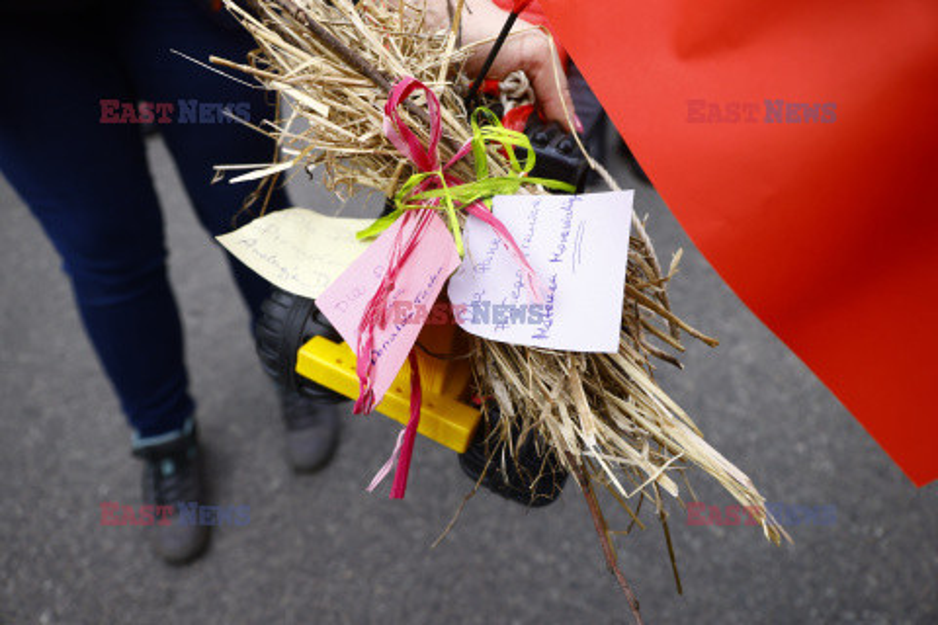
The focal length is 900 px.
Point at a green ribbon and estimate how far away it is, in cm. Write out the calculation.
Location: (469, 188)
Endpoints: (356, 237), (532, 147)
Apparent size = √((532 - 356)² + (237 - 147)²) = 198 px
Real size ≈ 12.2 cm
Distance from the camera = focal length · real size / apparent size = 900 · 12.2 / 198 = 55.5 cm
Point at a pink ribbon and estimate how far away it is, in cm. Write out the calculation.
Location: (401, 256)
Endpoints: (393, 495), (432, 92)
Apparent size = √((432 - 393)² + (495 - 92)²) = 405 px
Real size ≈ 25.0 cm
Distance from the camera = focal length · real size / apparent size = 900 · 25.0 / 405 = 55.6 cm
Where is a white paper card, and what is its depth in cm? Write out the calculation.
Location: (559, 264)
Endpoints: (456, 313), (628, 237)
Apparent size = √((628 - 456)² + (313 - 237)²) = 188 px
Real size ≈ 11.2 cm
Distance from the camera = focal length · real size / apparent size = 900 · 11.2 / 188 = 53.6 cm
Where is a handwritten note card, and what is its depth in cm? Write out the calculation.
Location: (405, 291)
Endpoints: (376, 403), (436, 215)
Apparent size = √((436 - 376)² + (403 - 215)²) = 197 px
Real size ≈ 12.1 cm
Distance from the camera = focal length · real size / apparent size = 900 · 12.1 / 197 = 55.3 cm
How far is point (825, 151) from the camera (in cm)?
47.7
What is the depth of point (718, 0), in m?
0.49
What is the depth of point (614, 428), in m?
0.59
